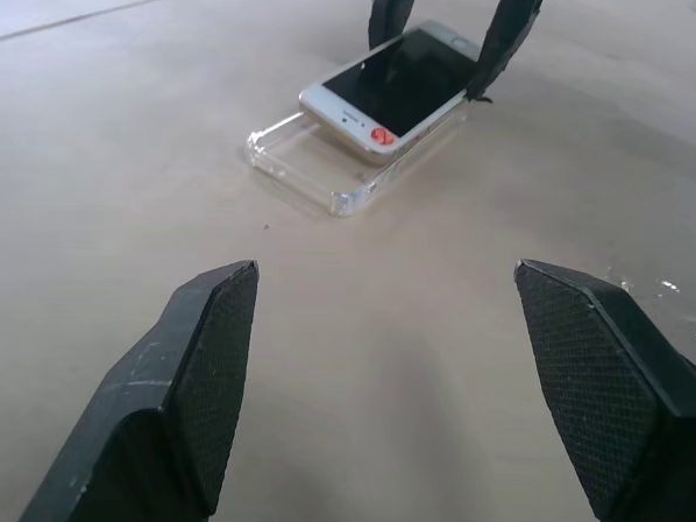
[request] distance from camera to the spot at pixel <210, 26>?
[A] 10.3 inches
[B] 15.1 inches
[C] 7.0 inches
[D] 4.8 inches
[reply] [A] 10.3 inches
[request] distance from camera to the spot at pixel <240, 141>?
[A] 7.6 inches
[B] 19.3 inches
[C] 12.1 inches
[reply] [A] 7.6 inches
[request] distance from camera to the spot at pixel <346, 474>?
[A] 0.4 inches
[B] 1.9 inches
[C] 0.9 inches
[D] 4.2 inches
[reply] [D] 4.2 inches
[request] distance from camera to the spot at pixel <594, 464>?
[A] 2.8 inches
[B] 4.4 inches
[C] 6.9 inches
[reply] [A] 2.8 inches
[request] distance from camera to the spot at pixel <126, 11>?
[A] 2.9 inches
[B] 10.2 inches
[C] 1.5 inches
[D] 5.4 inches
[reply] [B] 10.2 inches
